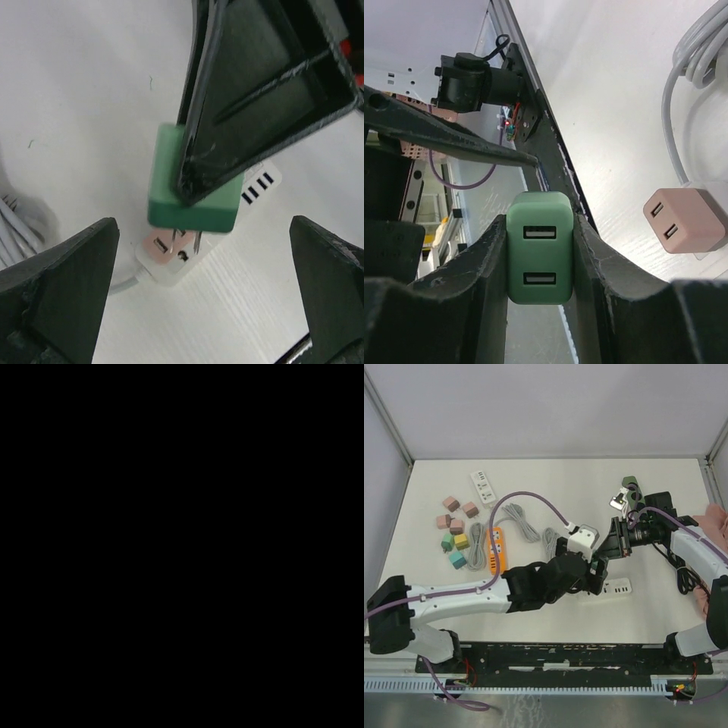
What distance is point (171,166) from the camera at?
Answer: 0.137 m.
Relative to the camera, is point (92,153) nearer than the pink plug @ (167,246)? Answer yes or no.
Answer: No.
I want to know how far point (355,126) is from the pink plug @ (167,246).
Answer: 0.279 m.
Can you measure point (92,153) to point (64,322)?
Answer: 0.253 m.
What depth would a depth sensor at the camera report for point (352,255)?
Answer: 0.094 m.
